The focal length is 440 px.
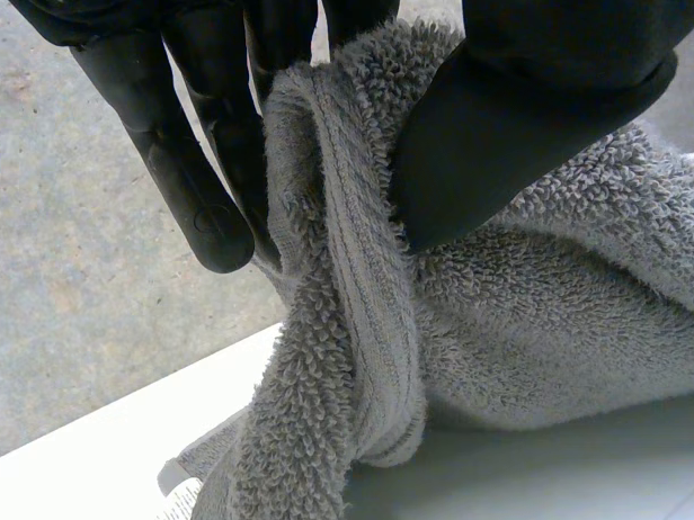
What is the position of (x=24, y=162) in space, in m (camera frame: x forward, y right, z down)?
(0.533, -0.393, -0.119)

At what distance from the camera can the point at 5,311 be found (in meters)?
0.53

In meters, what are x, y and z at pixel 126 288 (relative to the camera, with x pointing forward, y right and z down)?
(0.581, -0.292, 0.038)

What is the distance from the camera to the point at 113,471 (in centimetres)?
42.5

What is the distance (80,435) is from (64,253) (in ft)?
0.73

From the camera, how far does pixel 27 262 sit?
0.54m

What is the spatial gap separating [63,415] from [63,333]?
0.10m

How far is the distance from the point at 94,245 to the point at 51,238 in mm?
48

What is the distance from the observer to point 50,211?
1.787 ft

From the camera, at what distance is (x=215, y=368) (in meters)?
0.58

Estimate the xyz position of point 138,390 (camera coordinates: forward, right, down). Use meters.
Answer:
(0.588, -0.281, 0.175)

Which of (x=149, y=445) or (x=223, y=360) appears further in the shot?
(x=223, y=360)

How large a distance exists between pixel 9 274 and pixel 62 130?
0.19m

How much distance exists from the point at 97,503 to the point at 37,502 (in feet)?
0.27

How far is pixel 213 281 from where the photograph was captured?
62.5 centimetres

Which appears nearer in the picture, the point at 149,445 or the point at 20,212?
the point at 149,445

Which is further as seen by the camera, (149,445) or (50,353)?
(50,353)

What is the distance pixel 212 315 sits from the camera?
625mm

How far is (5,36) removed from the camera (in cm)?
52.1

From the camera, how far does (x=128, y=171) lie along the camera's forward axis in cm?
57.8

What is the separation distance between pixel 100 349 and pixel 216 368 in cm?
15.3
